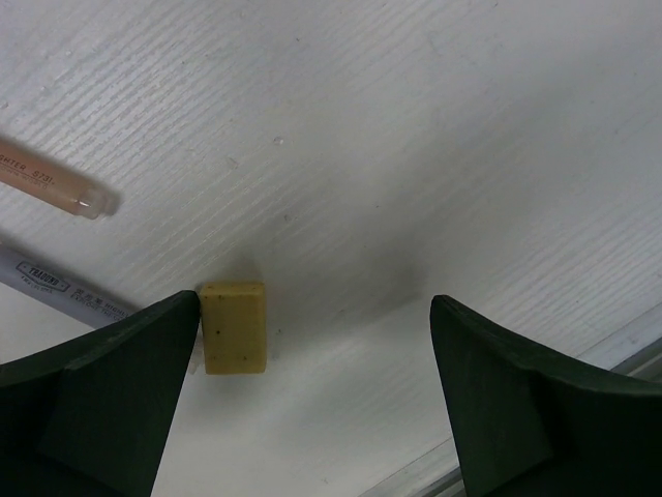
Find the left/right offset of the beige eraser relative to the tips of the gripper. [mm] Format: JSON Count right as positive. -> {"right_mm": -27}
